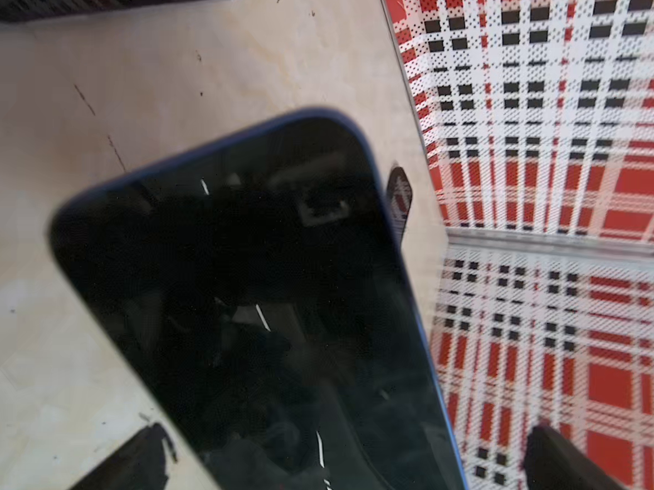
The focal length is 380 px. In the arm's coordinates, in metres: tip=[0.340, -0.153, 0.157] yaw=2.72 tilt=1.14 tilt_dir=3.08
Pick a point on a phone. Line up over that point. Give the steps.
Phone: at (228, 258)
Where the gripper would land: (293, 435)
Offset right in the image ≈ -0.018 m
Offset up in the image ≈ 0.048 m
Image right, in the arm's axes = (cos(yaw), sin(yaw)) = (cos(2.72), sin(2.72)) = (-0.912, 0.409)
Image up, in the arm's axes = (-sin(yaw), cos(yaw)) = (-0.409, -0.912)
Move = offset right · image right + offset up · image up = -0.018 · (-0.912, 0.409) + 0.048 · (-0.409, -0.912) = (-0.003, -0.051) m
Goal = tip + move = (0.340, -0.153) + (-0.003, -0.051) = (0.337, -0.204) m
Length of the move = √((-0.003)² + (-0.051)²) = 0.051 m
Lined up to begin with (within 0.02 m)? 0.051 ≥ 0.02, so no
